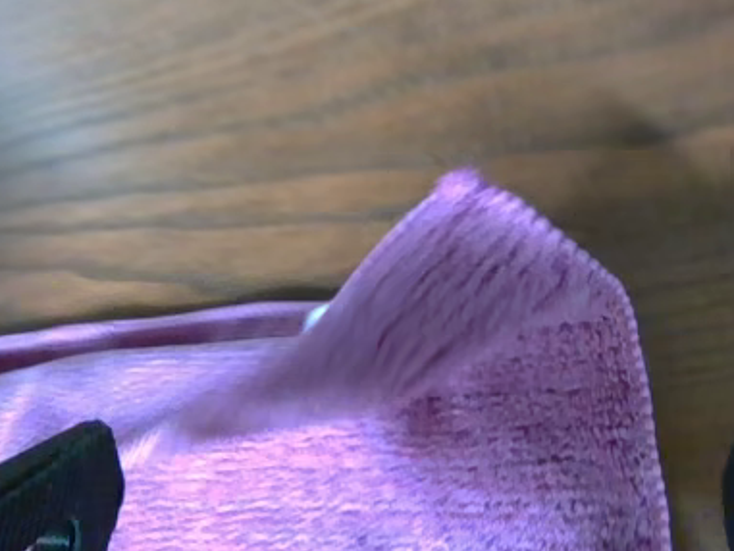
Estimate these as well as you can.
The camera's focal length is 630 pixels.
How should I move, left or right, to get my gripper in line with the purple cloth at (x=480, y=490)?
right
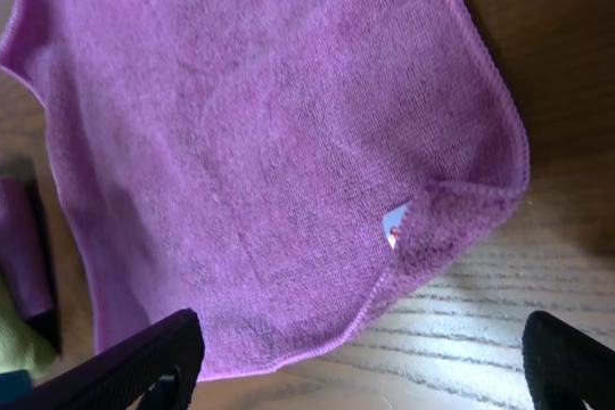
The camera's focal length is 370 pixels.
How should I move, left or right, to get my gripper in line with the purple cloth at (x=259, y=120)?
left
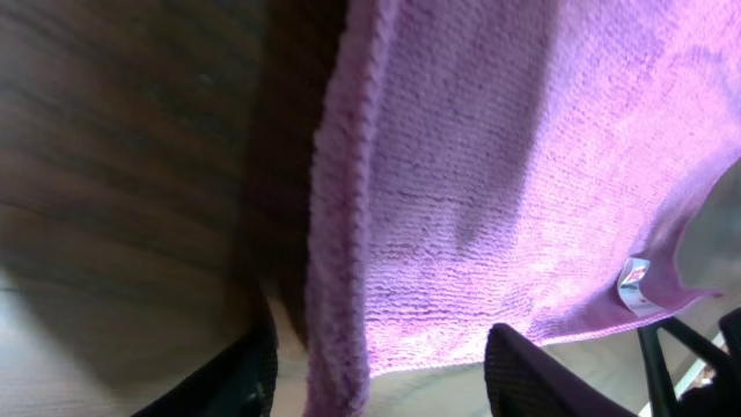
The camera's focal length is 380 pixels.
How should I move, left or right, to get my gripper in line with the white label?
right
